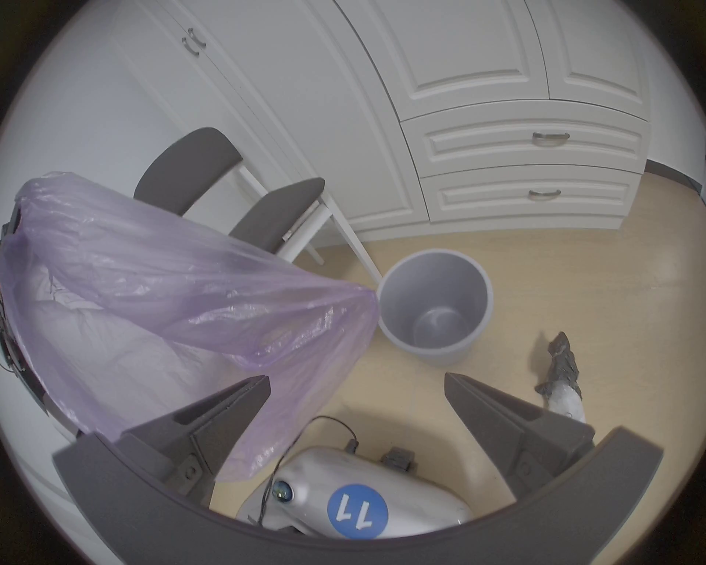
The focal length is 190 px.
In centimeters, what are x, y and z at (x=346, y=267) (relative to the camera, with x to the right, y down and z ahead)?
(-3.1, -7.2, 86.6)

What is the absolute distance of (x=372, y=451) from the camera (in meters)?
0.411

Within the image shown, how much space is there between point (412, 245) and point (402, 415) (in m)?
0.608

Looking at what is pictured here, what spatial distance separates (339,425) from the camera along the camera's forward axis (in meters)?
0.495

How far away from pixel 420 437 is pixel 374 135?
2.689 feet

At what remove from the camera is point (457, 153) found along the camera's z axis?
0.424 metres

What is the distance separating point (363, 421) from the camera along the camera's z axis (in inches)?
18.70

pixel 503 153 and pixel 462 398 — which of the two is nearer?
pixel 462 398

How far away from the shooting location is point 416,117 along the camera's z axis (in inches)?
14.94

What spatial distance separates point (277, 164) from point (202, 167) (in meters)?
0.272

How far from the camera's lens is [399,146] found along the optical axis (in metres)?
0.465

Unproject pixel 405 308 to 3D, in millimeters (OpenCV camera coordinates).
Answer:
(141, 66, 497)

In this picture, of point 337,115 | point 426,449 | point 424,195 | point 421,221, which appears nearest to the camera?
point 426,449

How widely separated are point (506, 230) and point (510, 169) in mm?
251

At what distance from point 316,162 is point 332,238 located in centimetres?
41.4

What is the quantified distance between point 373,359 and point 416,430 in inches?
9.61

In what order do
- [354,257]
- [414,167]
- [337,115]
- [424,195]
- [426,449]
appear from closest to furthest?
[426,449]
[337,115]
[414,167]
[424,195]
[354,257]

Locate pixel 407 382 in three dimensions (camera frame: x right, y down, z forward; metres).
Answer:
(0.151, 0.276, 0.486)

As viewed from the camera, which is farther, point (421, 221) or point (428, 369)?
point (421, 221)

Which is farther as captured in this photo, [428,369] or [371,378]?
[371,378]

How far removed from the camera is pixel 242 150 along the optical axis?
0.581 metres

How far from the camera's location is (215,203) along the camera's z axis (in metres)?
0.806

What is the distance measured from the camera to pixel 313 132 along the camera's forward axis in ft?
1.595
